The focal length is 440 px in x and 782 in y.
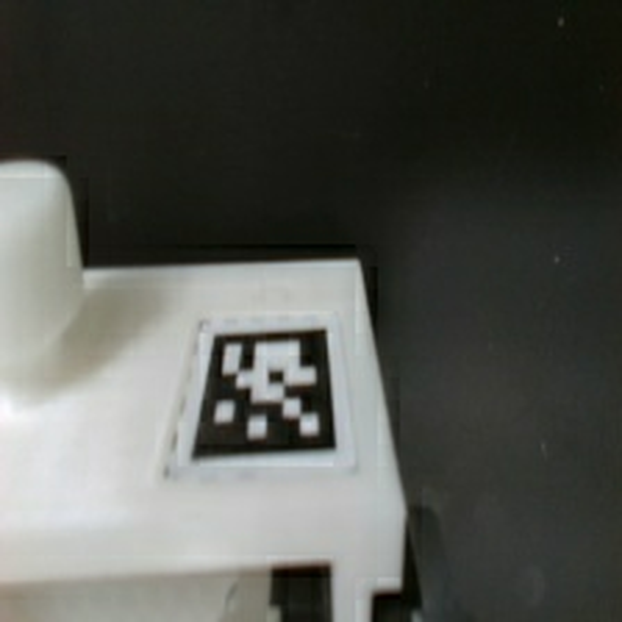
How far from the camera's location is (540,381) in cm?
10.6

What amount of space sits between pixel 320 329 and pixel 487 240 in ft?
0.144

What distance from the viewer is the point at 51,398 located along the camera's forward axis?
2.69 inches

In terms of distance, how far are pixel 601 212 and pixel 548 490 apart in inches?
1.63

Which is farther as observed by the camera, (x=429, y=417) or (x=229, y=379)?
(x=429, y=417)

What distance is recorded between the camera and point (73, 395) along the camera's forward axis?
69 mm

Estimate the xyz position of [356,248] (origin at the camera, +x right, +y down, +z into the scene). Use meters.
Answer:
(0.009, -0.007, 0.100)

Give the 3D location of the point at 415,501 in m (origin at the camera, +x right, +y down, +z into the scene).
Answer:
(0.026, 0.029, 0.114)

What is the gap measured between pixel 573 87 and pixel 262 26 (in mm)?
65

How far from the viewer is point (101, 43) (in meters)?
0.093

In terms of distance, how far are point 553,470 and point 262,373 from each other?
8.1 centimetres

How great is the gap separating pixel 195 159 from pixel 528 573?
0.343ft

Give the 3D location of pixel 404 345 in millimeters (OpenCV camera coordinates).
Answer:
(21, 5, 105)

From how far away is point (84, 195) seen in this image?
0.100 metres

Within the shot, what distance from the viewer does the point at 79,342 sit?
7.7cm

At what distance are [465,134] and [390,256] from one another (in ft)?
0.071

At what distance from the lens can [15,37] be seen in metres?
0.093

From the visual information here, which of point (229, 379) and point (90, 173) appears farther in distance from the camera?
point (90, 173)

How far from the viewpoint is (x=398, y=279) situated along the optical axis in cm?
10.1

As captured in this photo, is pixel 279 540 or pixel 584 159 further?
pixel 584 159

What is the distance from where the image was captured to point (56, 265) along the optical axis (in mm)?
71
